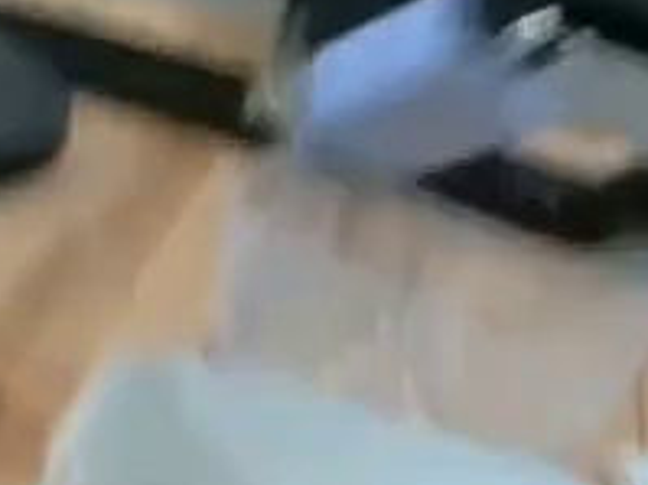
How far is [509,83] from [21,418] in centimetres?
28.2

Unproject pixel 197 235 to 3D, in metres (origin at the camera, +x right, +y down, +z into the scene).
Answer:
(-0.075, -0.003, 0.610)

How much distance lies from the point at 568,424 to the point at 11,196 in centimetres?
32.5

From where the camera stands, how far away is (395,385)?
0.55 m

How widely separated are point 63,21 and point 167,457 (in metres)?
0.45

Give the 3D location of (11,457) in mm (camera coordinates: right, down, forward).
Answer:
(-134, 92, 433)

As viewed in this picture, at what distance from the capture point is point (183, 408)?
1.329ft

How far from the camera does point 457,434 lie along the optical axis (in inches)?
20.86

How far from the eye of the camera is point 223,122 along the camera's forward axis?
0.71 meters

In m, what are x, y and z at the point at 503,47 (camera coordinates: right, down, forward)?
(0.039, -0.044, 0.263)

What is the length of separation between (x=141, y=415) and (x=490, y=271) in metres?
0.31

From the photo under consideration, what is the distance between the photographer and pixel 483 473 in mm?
398

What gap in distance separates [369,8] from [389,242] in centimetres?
36.9

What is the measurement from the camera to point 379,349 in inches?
22.40

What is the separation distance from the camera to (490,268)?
0.67 metres

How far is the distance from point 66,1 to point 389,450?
52.6 centimetres

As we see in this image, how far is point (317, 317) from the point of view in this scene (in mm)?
579

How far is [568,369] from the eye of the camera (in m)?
0.60
